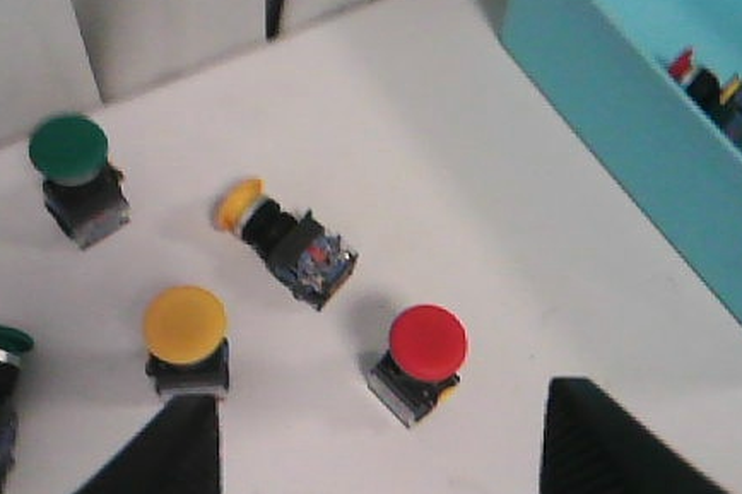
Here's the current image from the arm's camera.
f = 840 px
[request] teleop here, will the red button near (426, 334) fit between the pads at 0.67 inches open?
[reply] nope
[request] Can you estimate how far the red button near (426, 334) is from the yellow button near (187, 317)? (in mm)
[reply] about 111 millimeters
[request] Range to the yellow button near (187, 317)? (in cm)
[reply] about 38.5 centimeters
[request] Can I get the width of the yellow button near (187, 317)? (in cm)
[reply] about 3.7 centimeters
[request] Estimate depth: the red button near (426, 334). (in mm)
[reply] about 398 millimeters
